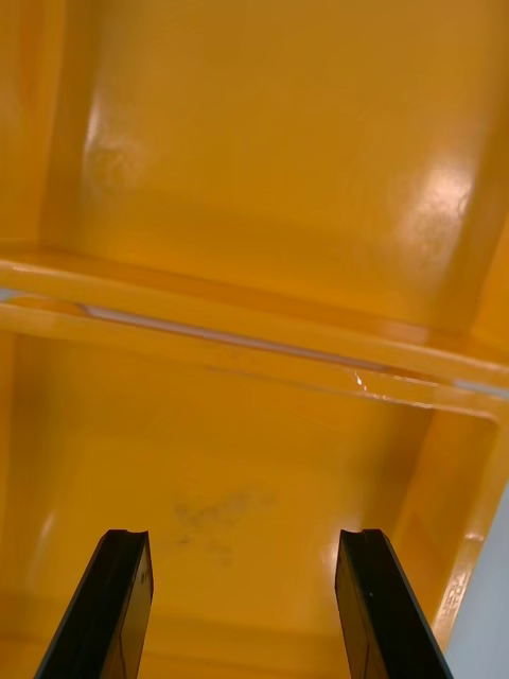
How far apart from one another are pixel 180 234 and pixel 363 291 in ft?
0.423

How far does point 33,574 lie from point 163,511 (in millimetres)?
117

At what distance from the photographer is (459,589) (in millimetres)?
264

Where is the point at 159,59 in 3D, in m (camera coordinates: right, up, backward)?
(-0.053, 0.171, -0.253)

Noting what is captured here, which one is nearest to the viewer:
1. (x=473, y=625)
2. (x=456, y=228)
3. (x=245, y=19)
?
(x=245, y=19)

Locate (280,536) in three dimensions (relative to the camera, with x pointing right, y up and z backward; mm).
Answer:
(27, -154, -325)

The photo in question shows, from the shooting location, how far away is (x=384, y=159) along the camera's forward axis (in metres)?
0.269

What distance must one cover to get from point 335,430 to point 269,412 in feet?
0.167

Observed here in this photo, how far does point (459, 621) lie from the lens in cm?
34.9

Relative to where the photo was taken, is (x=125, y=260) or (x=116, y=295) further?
(x=125, y=260)

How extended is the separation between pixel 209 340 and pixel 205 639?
274 mm

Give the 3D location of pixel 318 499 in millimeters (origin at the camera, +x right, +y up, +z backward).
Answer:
(56, -122, -319)

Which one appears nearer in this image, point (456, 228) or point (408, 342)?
point (408, 342)

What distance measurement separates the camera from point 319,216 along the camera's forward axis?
10.86 inches

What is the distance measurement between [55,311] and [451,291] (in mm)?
254

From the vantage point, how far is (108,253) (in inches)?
10.90

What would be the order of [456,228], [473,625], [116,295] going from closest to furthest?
1. [116,295]
2. [456,228]
3. [473,625]

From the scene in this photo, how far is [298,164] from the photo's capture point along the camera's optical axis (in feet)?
0.881

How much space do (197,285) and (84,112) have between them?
5.06 inches

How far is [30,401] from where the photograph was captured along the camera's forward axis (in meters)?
0.295

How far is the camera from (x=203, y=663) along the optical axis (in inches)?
13.62

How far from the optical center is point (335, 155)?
26.8 cm
